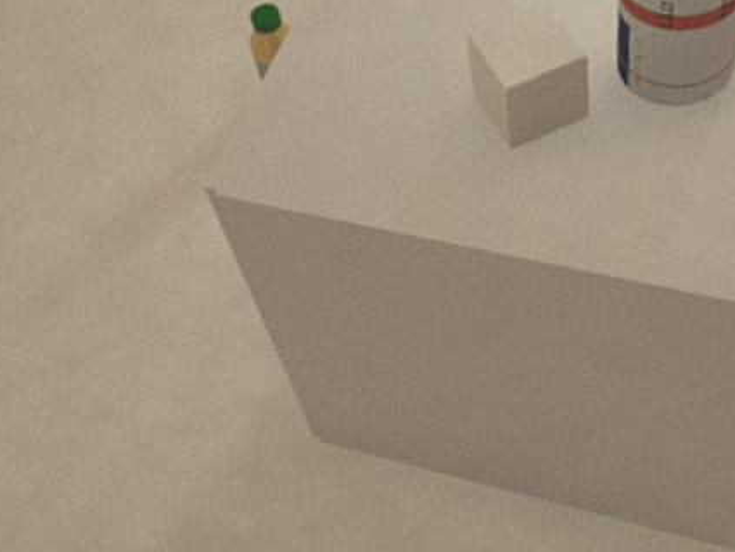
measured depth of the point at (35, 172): 50.2 inches
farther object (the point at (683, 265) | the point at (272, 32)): The point at (272, 32)
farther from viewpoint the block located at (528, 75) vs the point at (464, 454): The point at (464, 454)
